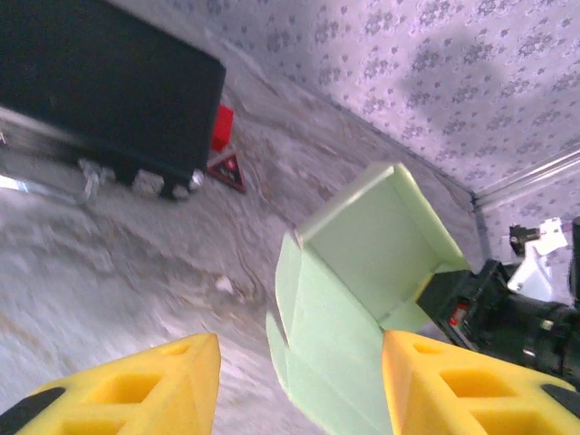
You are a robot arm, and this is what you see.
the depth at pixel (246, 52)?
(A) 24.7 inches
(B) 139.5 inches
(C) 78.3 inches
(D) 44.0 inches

A

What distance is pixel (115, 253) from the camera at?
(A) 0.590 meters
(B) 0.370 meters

B

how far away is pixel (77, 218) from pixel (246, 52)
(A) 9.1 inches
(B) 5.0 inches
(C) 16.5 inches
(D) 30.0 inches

C

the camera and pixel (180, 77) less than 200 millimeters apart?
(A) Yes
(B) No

B

